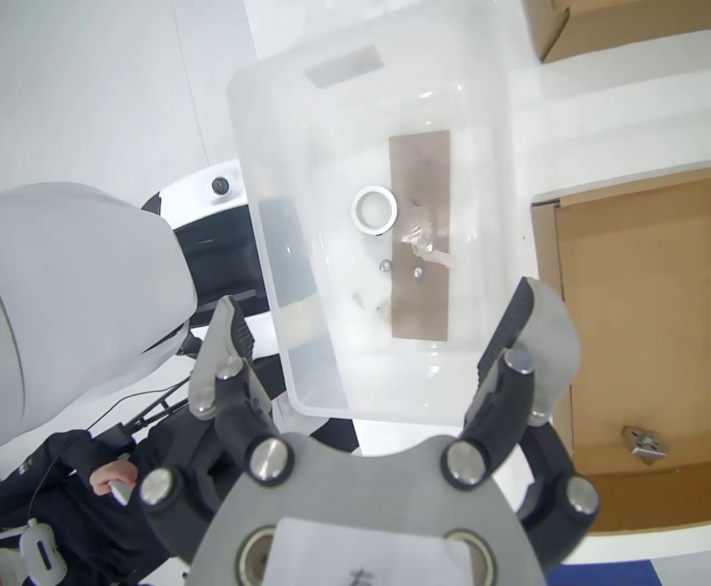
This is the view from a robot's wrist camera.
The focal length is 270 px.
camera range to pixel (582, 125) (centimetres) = 22.4
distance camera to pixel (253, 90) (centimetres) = 20.1
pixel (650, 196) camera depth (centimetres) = 21.6
